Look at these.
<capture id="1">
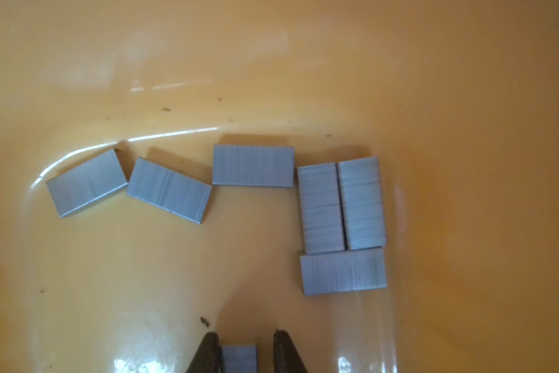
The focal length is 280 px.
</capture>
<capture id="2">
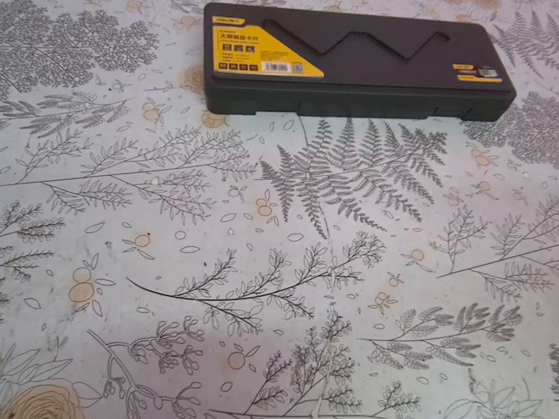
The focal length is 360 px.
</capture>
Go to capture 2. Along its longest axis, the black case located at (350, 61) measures 24 centimeters.
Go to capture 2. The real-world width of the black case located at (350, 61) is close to 9 centimeters.
